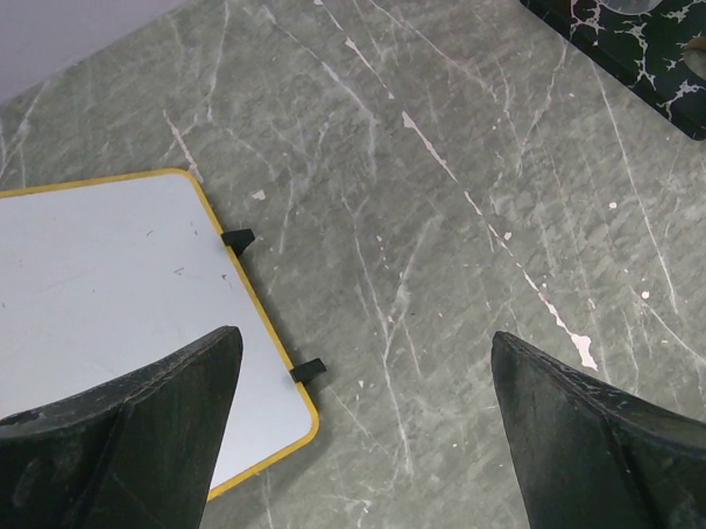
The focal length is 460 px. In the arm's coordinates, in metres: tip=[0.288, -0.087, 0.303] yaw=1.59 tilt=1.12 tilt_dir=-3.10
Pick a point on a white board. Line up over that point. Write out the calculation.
White board: at (118, 273)
Spot straight below the gripper: (387, 379)
Offset right in the picture ~ -0.226 m
Offset up in the picture ~ 0.083 m
Picture right, in the arm's axes = (cos(yaw), sin(yaw)) = (cos(1.59), sin(1.59)) = (-0.019, 1.000)
Picture up, in the arm's axes = (-sin(yaw), cos(yaw)) = (-1.000, -0.019)
Move = offset right * picture right + offset up * picture up = -0.226 * (-0.019, 1.000) + 0.083 * (-1.000, -0.019) = (-0.079, -0.228) m
Target = tip + move = (0.288, -0.087) + (-0.079, -0.228) = (0.209, -0.315) m
Distance to move = sqrt((-0.079)**2 + (-0.228)**2) = 0.241 m
Lined up before moving (within 0.02 m)? 0.241 >= 0.02, so no
